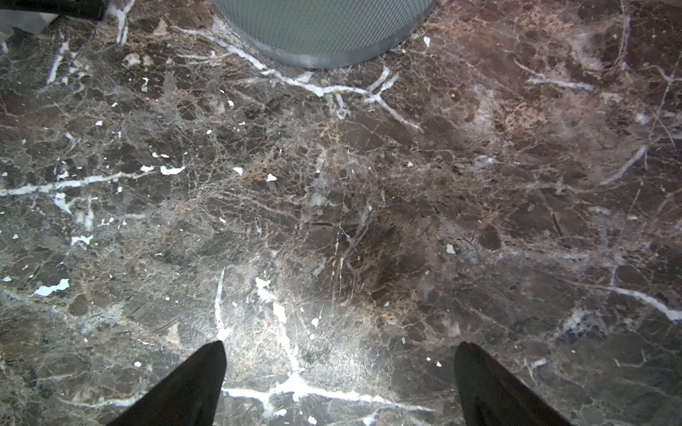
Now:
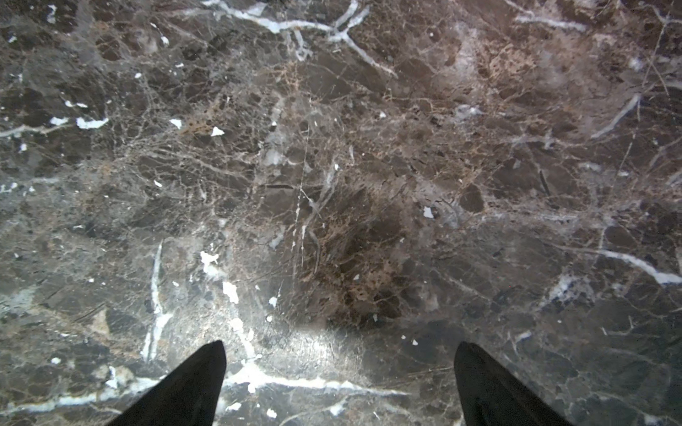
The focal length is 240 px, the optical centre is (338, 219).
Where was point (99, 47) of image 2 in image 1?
[180, 109]
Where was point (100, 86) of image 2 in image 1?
[179, 140]
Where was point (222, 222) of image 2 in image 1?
[273, 253]
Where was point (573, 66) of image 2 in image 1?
[582, 121]
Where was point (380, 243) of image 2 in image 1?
[408, 274]
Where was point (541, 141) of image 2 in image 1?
[554, 187]
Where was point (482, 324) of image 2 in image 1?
[500, 350]
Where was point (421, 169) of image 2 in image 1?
[444, 210]
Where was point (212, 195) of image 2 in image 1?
[266, 230]
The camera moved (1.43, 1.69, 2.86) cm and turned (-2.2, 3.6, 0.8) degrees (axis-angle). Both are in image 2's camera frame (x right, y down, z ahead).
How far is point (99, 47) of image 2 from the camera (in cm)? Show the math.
Match in image 1: (180, 109)
Lens distortion: small, but non-square pixels can throw off triangulation
Estimated depth ≈ 16.3 cm
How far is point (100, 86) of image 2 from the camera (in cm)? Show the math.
Match in image 1: (179, 140)
Lens distortion: small
Corrected for the turn = (179, 140) rotated by (2.2, -3.6, -0.8) degrees = (153, 128)
Shift in x = 153 - 100 = 53 px
Pixels from centre = 153 - 338 = -185 px
Depth = (focal length · move right - pixels from centre · move ahead) / shift = (240 · 1.43 - (-185) · 2.86) / 53 = (343.2 - (-529.1)) / 53 = 872.3 / 53 = 16.5 cm
